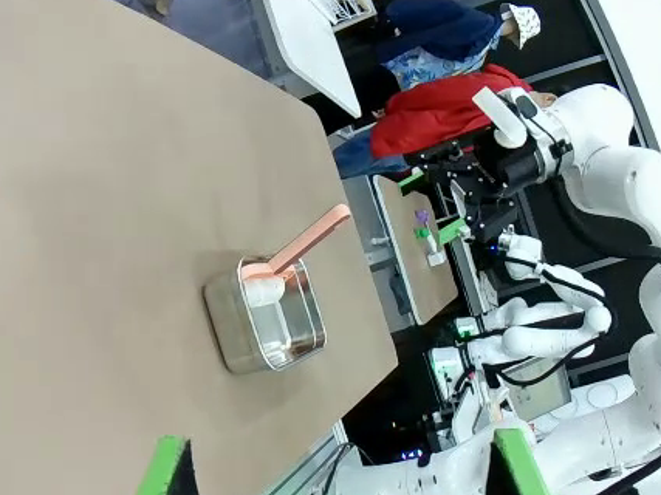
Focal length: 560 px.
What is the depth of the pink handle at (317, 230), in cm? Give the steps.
True span ~ 11.1 cm
Edges: (271, 269), (347, 207)
Span in the image = sqrt((347 - 271)**2 + (269 - 207)**2) = 98 px
Depth = focal length * true span / span in the image = 560 * 11.1 / 98 = 63.4 cm
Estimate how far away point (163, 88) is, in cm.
63.0
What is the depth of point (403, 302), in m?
2.053
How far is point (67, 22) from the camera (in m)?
0.484
